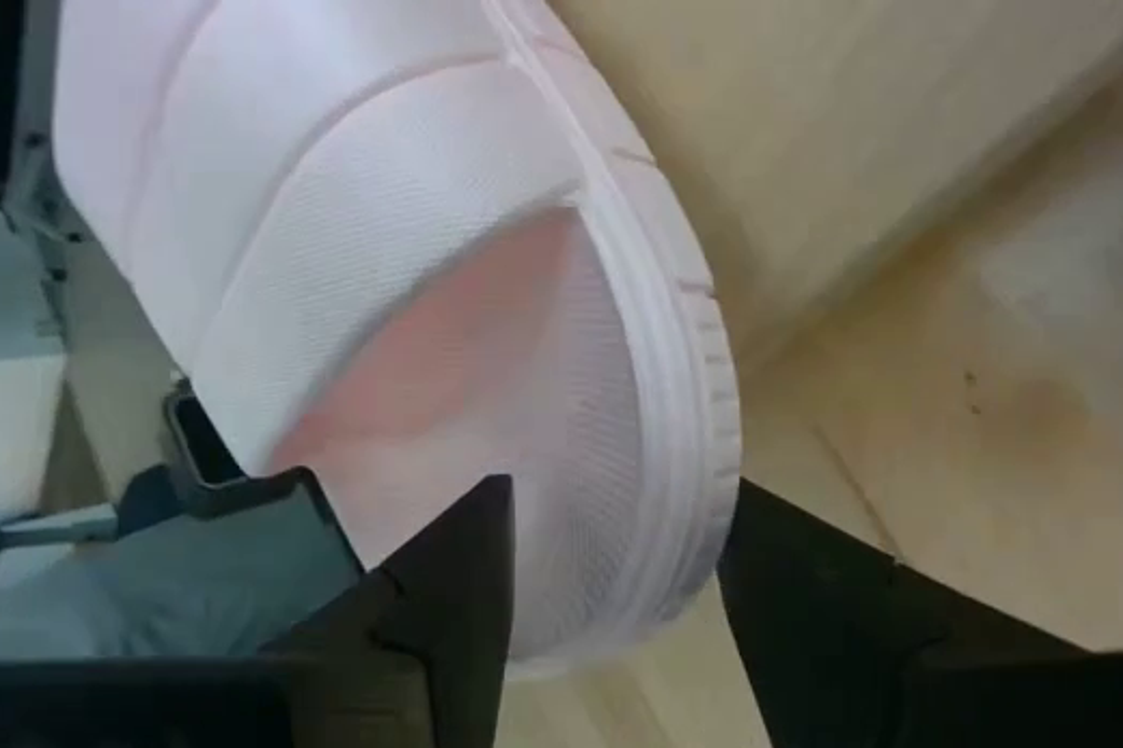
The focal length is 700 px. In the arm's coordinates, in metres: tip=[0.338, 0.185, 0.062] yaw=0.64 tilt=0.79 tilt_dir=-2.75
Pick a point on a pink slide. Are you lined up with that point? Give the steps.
Pink slide: pixel (367, 186)
Where the gripper would land if lowered straight down: (820, 428)
Gap right in the image ≈ -0.027 m
Gap up in the image ≈ 0.048 m
Image right, in the arm's axes = (cos(yaw), sin(yaw)) = (cos(0.64), sin(0.64)) = (0.802, 0.597)
Image up, in the arm's axes = (-sin(yaw), cos(yaw)) = (-0.597, 0.802)
Move = gap right * image right + gap up * image up = -0.027 * (0.802, 0.597) + 0.048 * (-0.597, 0.802) = (-0.050, 0.022) m
Goal = tip + move = (0.338, 0.185) + (-0.050, 0.022) = (0.288, 0.207) m
Distance to move = sqrt((-0.050)^2 + 0.022^2) = 0.055 m
Lined up (within 0.02 m)? 0.055 >= 0.02, so no
